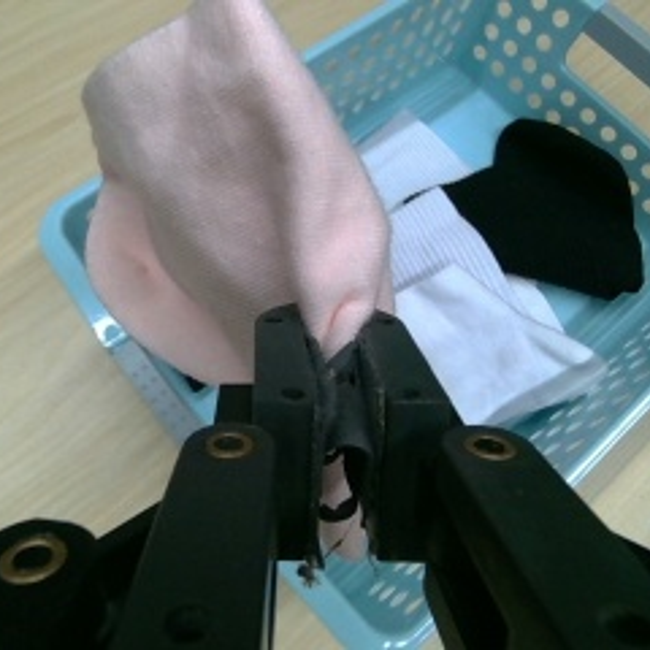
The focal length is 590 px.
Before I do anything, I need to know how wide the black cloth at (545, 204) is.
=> 11.5 cm
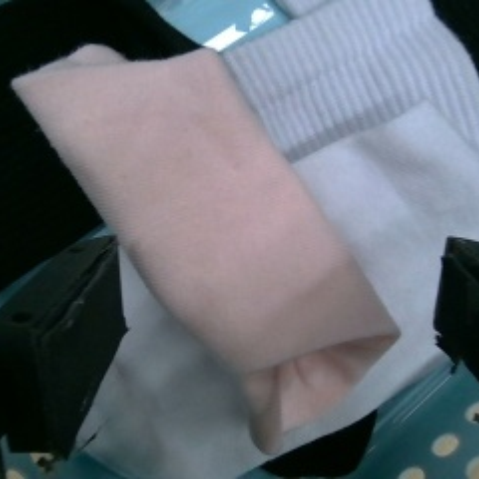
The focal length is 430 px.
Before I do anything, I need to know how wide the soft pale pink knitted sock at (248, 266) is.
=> 4.5 cm
